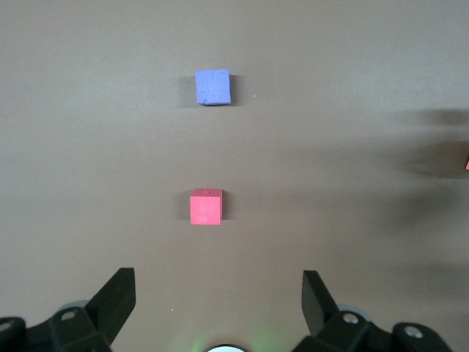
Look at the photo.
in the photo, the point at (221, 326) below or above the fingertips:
below
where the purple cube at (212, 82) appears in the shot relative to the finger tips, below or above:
above
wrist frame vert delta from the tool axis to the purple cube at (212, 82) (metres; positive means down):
-0.206
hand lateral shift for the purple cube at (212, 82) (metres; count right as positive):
-0.034
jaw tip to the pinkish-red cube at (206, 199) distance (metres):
0.402
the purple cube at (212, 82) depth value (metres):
0.516
